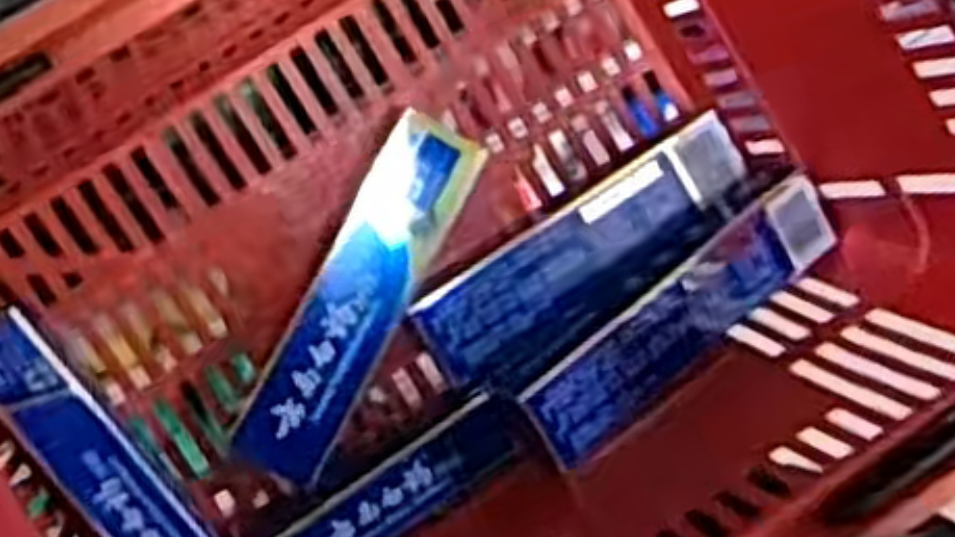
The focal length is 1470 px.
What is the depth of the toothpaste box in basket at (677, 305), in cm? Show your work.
Edge pixels: (541, 437), (823, 204)
Real span ~ 17.2 cm
Span in the image = sqrt((823 - 541)**2 + (437 - 204)**2) = 366 px
Depth = focal length * real span / span in the image = 1470 * 17.2 / 366 = 69.1 cm
